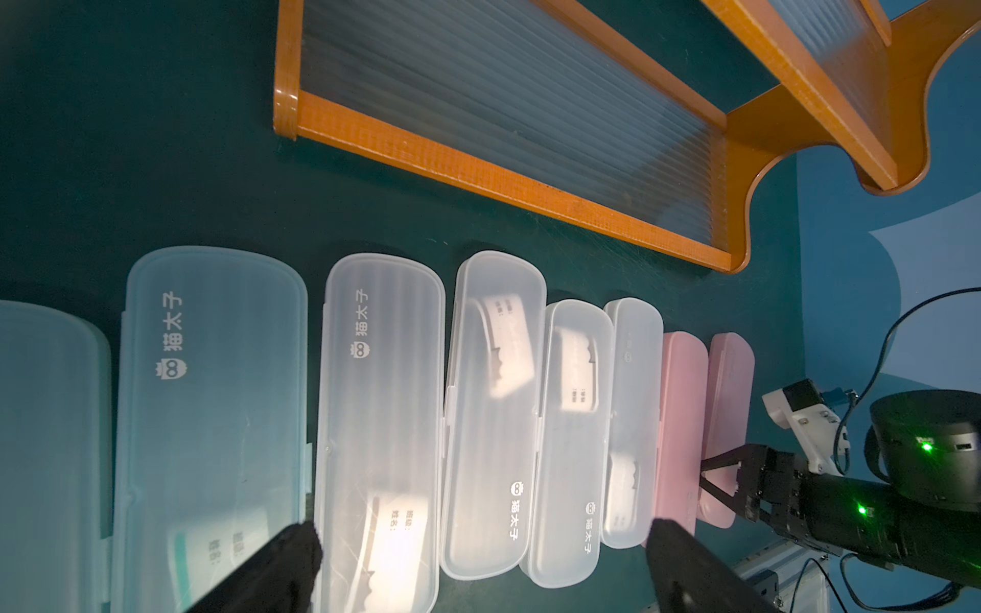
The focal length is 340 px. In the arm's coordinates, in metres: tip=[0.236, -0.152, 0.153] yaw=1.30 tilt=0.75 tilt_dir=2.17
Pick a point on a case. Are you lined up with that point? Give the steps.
Case: pixel (498, 305)
Spot straight below the gripper: (375, 431)
Error right in the picture: about 0.086 m
Error up in the picture: about 0.075 m
Picture right, in the arm's axes = (cos(yaw), sin(yaw)) = (cos(1.30), sin(1.30)) = (0.267, 0.964)
Picture up, in the arm's axes = (-sin(yaw), cos(yaw)) = (-0.964, 0.267)
Move = error right * picture right + error up * picture up = 0.086 * (0.267, 0.964) + 0.075 * (-0.964, 0.267) = (-0.049, 0.103) m
Target = tip + move = (0.236, -0.152) + (-0.049, 0.103) = (0.187, -0.049) m
Length of the move = sqrt((-0.049)^2 + 0.103^2) = 0.114 m
Lined up (within 0.02 m)? 0.114 >= 0.02, so no
